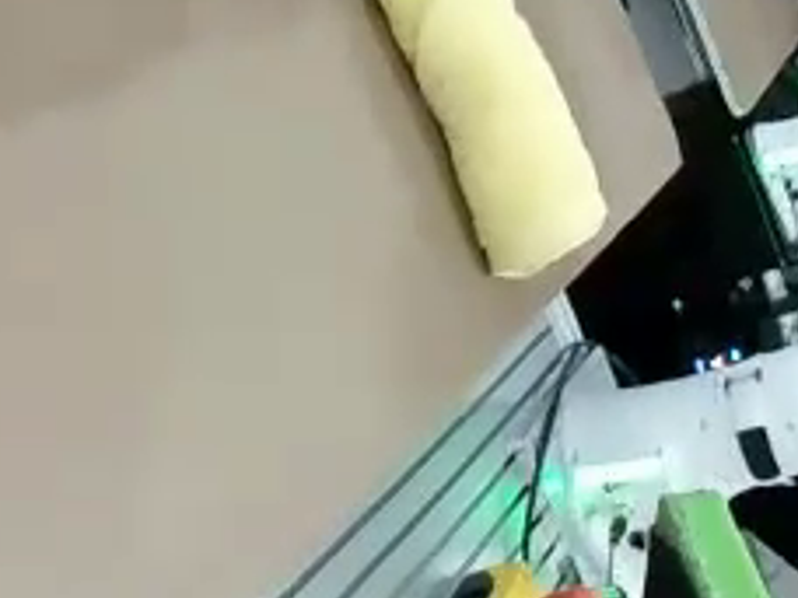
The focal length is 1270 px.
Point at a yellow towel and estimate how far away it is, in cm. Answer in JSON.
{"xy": [526, 173], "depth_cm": 72.6}
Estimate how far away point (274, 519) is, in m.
0.52
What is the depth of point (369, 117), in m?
0.70
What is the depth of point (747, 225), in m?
2.05
